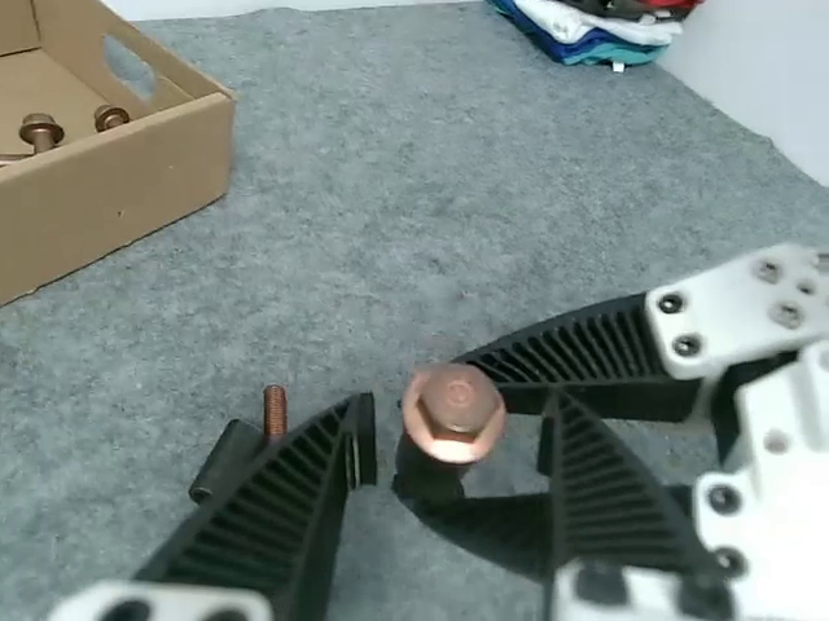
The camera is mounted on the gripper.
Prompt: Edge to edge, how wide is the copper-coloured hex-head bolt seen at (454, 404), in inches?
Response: 0.8 inches.

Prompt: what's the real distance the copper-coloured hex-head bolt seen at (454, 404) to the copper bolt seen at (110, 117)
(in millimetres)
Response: 328 millimetres.

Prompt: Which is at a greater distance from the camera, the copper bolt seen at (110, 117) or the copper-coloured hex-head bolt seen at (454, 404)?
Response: The copper bolt.

